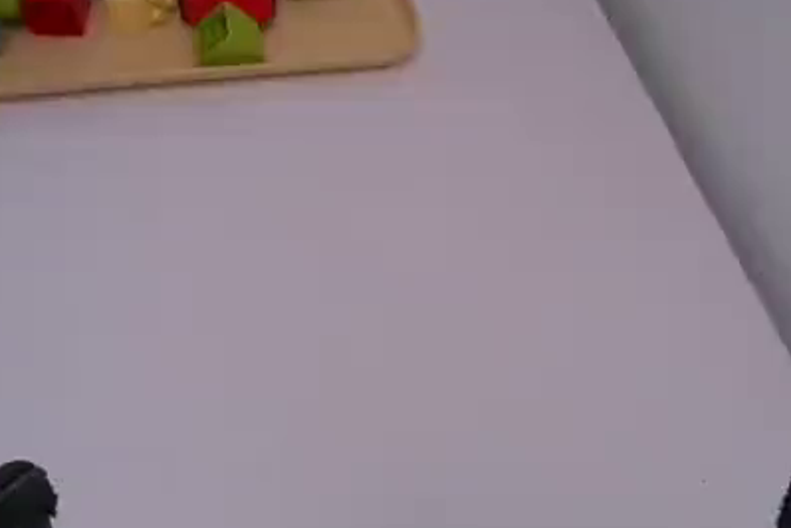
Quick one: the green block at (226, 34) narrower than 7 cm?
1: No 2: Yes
2: Yes
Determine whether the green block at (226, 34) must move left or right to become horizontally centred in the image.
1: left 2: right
2: right
